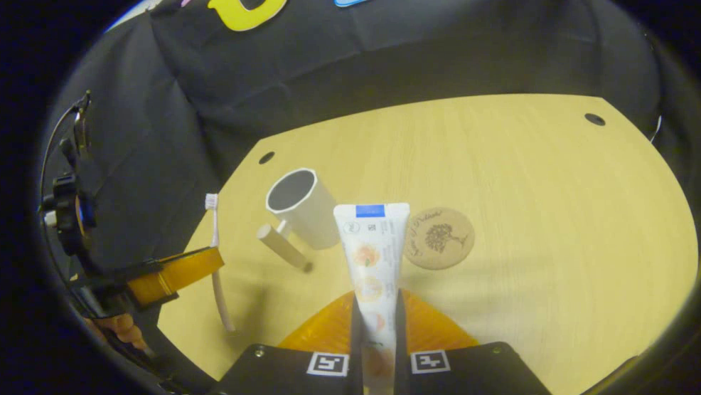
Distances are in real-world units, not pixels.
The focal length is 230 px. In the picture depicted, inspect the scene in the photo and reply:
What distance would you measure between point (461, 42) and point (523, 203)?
44.5 cm

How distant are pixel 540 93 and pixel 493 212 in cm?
43.8

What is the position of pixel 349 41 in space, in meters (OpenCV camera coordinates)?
(-0.019, -0.480, 0.486)

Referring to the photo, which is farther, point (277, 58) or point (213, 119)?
point (213, 119)

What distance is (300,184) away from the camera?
0.31 metres

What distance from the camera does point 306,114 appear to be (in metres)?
0.69

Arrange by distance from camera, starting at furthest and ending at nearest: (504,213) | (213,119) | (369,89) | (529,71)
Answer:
(213,119) > (369,89) > (529,71) > (504,213)

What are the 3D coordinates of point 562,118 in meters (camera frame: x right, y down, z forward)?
(0.424, -0.190, 0.286)

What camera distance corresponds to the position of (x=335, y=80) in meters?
0.58

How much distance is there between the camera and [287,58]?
573 millimetres

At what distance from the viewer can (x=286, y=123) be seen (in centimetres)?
73.5

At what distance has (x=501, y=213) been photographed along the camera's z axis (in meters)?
0.24

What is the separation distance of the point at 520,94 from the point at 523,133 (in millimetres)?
206

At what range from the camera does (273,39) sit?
0.54 m

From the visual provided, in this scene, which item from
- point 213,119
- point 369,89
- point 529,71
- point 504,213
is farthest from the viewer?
point 213,119

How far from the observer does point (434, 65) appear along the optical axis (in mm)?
443

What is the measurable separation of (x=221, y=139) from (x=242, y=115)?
8.36 inches

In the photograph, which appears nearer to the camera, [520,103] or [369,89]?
[520,103]

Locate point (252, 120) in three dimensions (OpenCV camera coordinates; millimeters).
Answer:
(-381, -329, 774)

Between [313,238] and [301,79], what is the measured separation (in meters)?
0.58

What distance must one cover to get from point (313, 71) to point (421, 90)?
0.32 meters

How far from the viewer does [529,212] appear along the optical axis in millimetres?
220

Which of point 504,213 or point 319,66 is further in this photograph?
point 319,66
